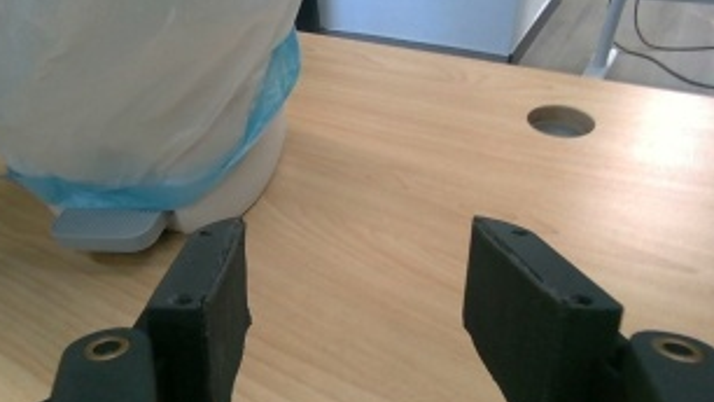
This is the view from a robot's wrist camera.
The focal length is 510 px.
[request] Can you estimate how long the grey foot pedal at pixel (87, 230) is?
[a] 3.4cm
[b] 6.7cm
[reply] b
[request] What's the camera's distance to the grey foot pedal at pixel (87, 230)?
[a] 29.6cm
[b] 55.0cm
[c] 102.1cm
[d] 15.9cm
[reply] a
